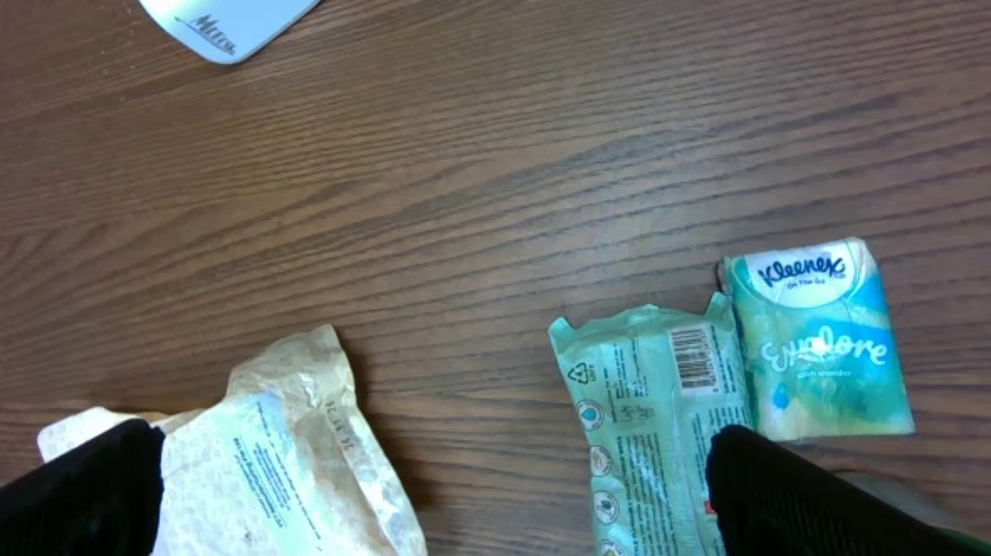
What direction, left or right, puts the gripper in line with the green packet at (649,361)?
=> Right for the green packet at (649,361).
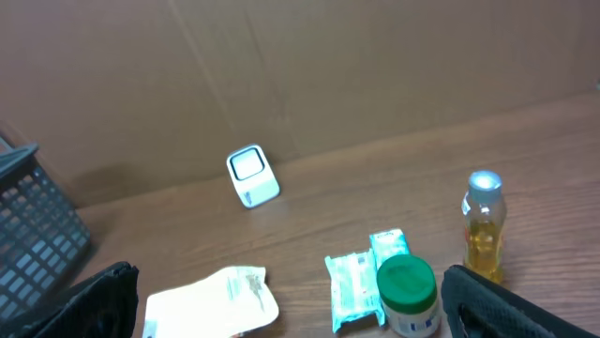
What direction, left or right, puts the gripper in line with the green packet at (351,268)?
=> Right for the green packet at (351,268).
